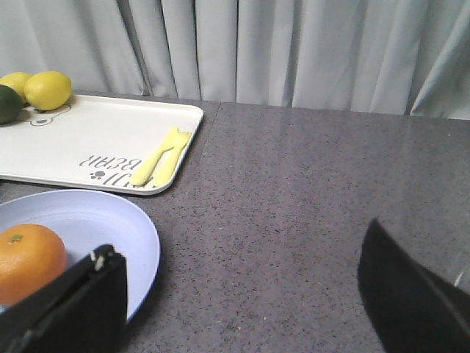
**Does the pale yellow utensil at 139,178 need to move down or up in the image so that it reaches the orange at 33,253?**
down

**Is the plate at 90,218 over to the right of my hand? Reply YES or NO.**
NO

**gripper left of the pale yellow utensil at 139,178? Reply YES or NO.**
NO

